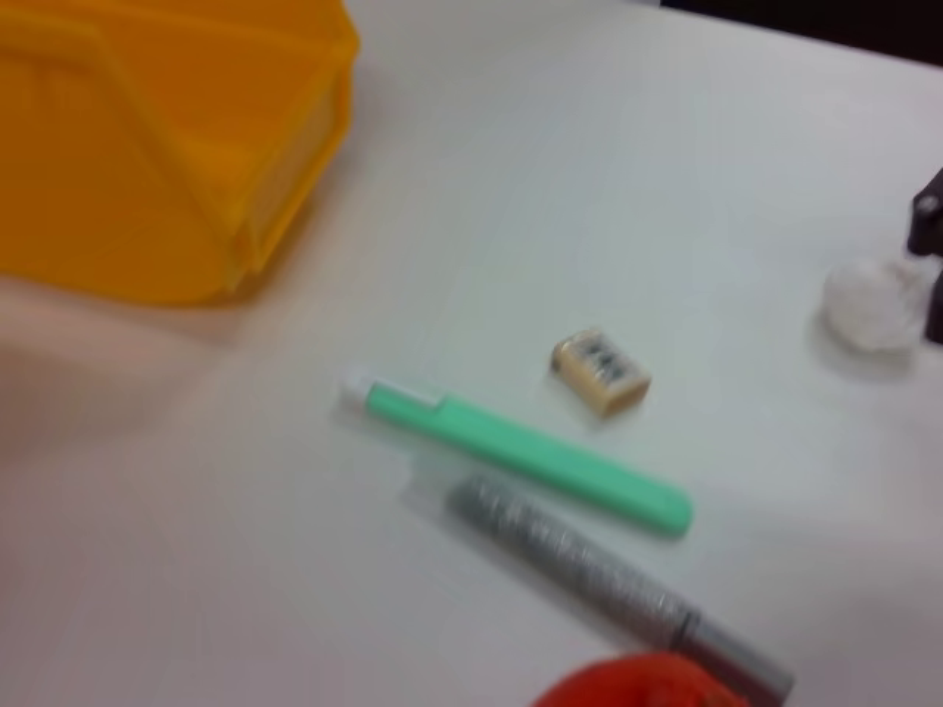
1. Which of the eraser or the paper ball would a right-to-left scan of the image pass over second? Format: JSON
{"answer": "the eraser"}
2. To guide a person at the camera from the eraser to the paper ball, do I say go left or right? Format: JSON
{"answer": "right"}
